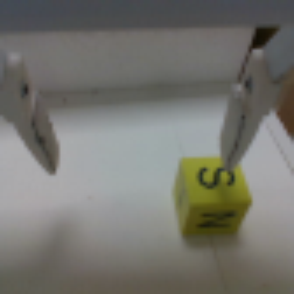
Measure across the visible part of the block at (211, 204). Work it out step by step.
Real size ≈ 4.1 cm
Opposite edges: (211, 159), (211, 232)
Size in the image = 232 - 159 = 73 px
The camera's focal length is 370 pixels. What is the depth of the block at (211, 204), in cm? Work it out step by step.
Depth = focal length · real size / size in the image = 370 · 4.1 / 73 = 20.8 cm
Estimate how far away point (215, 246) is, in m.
0.211
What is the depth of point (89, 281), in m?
0.191
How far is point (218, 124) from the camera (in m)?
0.273
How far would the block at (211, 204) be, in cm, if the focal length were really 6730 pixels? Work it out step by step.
Depth = focal length · real size / size in the image = 6730 · 4.1 / 73 = 378.0 cm
